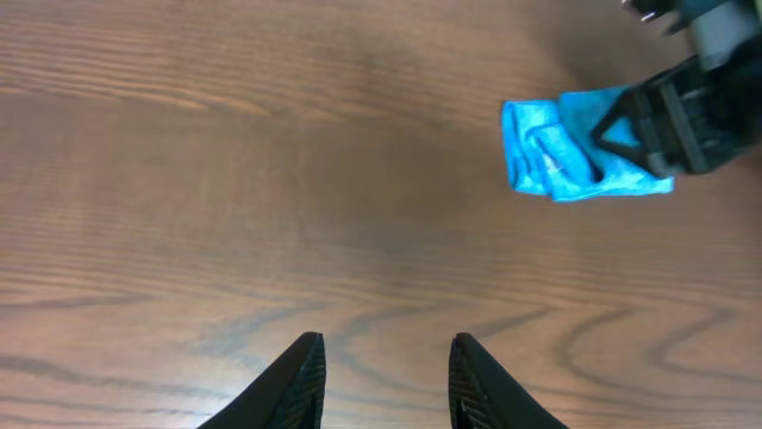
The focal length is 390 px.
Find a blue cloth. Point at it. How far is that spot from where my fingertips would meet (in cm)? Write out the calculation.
Where the fingertips would meet: at (379, 352), depth: about 9.5 cm
Blue cloth: at (562, 168), depth: about 37.3 cm
Forward = object depth - fingertip depth = 37.3 - 9.5 = 27.8 cm
Right of the fingertips: about 17.4 cm
Down from the fingertips: about -7.9 cm
Distance = sqrt(forward^2 + right^2 + down^2) = sqrt(27.8^2 + 17.4^2 + (-7.9)^2) = 33.7 cm
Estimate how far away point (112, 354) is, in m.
0.305
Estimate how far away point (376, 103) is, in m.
0.401
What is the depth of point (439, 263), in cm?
36.0
